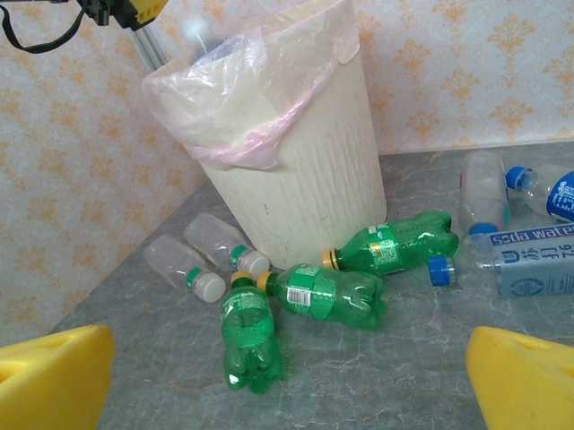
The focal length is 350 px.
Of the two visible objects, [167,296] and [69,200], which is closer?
[167,296]

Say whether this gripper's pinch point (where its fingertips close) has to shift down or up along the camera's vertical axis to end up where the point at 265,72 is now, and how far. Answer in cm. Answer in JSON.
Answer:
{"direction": "up", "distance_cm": 16.1}

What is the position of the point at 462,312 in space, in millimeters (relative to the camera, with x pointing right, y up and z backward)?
(179, -105, -364)

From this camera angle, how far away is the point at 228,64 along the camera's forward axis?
307 millimetres

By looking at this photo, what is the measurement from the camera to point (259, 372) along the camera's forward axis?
1.152 feet

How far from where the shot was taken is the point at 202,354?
1.453 ft

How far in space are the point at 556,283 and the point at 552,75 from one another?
0.360 meters

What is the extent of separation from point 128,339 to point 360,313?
1.172 feet

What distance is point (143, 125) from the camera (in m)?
0.826

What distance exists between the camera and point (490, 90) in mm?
568

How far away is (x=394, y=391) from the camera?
326 millimetres

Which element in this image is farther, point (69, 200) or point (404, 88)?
point (69, 200)

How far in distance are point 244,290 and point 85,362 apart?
0.346 m

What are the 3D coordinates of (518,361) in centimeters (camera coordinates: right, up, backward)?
(4.9, -3.2, -7.4)

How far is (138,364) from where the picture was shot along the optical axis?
468mm

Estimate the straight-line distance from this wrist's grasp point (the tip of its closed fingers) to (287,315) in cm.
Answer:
36.4

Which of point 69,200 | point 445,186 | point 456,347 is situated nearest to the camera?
point 456,347

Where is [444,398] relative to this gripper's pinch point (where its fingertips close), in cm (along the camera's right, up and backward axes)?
(13.5, -12.9, -21.3)

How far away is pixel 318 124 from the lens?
36.9cm

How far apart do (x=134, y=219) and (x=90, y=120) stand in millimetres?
234

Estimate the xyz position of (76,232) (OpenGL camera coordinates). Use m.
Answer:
(-0.436, -0.042, -0.708)

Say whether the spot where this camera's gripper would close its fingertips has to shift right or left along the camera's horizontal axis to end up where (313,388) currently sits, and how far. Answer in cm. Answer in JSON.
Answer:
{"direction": "right", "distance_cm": 2.3}

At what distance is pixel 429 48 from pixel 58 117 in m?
0.693

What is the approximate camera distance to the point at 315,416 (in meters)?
0.333

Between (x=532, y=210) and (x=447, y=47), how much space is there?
29.5 centimetres

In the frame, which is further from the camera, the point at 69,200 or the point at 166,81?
the point at 69,200

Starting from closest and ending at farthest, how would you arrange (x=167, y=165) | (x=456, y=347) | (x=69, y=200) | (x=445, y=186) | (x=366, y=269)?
(x=456, y=347) < (x=366, y=269) < (x=445, y=186) < (x=69, y=200) < (x=167, y=165)
